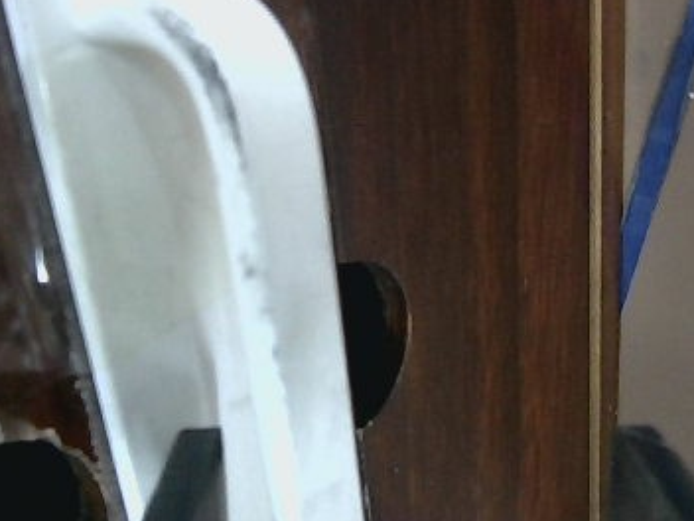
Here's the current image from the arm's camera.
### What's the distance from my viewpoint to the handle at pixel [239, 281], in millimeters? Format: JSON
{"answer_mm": 120}

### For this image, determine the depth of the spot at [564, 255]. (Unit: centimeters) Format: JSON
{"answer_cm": 25}

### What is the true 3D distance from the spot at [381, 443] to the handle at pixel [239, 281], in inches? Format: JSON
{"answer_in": 4}

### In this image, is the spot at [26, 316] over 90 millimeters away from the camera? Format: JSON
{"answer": true}

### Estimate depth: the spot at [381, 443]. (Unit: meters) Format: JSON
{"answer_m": 0.21}

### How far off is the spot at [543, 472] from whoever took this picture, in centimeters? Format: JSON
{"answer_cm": 27}

